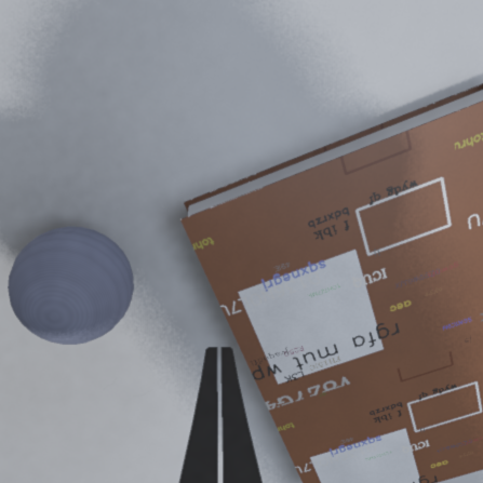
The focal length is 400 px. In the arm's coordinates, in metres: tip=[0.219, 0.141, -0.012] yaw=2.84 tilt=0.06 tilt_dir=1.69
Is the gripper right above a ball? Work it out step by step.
Ball: at (70, 285)
Going straight down, the gripper lands at: (215, 273)
Error right in the image ≈ -0.047 m
Error up in the image ≈ 0.017 m (as if seen from straight overhead; perspective puts the point's pixel below the landing spot)
Image right, in the arm's axes = (cos(yaw), sin(yaw)) = (cos(2.84), sin(2.84)) = (-0.955, 0.297)
Image up, in the arm's axes = (-sin(yaw), cos(yaw)) = (-0.297, -0.955)
Move = error right · image right + error up · image up = -0.047 · (-0.955, 0.297) + 0.017 · (-0.297, -0.955) = (0.040, -0.030) m
New position = tip + move = (0.219, 0.141) + (0.040, -0.030) = (0.259, 0.111) m
Length of the move = √(0.040² + (-0.030)²) = 0.050 m
Lined up (within 0.02 m)? 0.050 ≥ 0.02, so no
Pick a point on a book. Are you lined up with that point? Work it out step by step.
Book: at (392, 297)
Going straight down, the gripper lands at: (215, 273)
Error right in the image ≈ 0.067 m
Error up in the image ≈ -0.001 m
Image right, in the arm's axes = (cos(yaw), sin(yaw)) = (cos(2.84), sin(2.84)) = (-0.955, 0.297)
Image up, in the arm's axes = (-sin(yaw), cos(yaw)) = (-0.297, -0.955)
Move = error right · image right + error up · image up = 0.067 · (-0.955, 0.297) + (-0.001) · (-0.297, -0.955) = (-0.064, 0.021) m
New position = tip + move = (0.219, 0.141) + (-0.064, 0.021) = (0.155, 0.162) m
Length of the move = √((-0.064)² + 0.021²) = 0.067 m
Lined up (within 0.02 m)? 0.067 ≥ 0.02, so no
